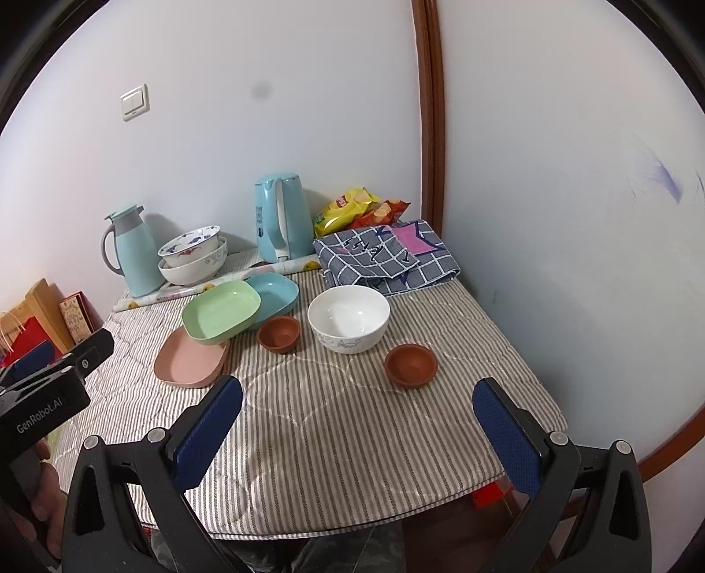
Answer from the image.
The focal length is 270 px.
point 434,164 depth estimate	68.2cm
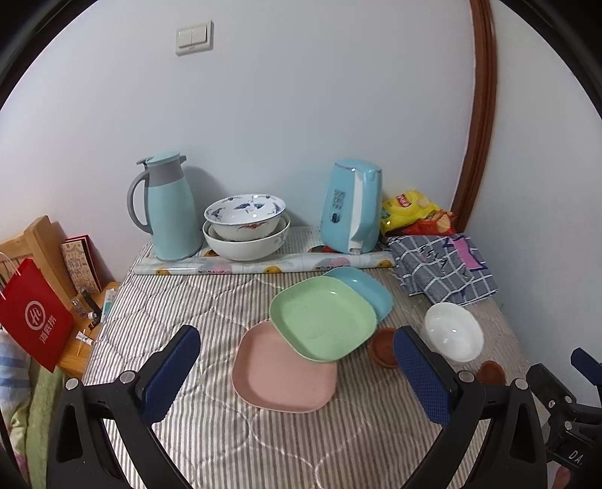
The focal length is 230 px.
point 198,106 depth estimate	41.4cm
